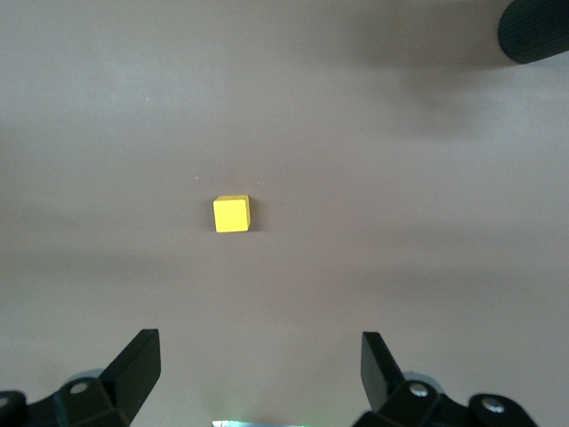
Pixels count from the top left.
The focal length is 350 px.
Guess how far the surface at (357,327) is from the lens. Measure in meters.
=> I'd estimate 0.61 m.
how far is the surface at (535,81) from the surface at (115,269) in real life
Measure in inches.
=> About 30 in, straight-line.
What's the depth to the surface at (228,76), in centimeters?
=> It's roughly 53 cm from the lens.
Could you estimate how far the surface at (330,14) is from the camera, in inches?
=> It's 20 in away.
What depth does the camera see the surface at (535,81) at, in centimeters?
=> Approximately 52 cm.
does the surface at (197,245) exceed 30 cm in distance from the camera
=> yes
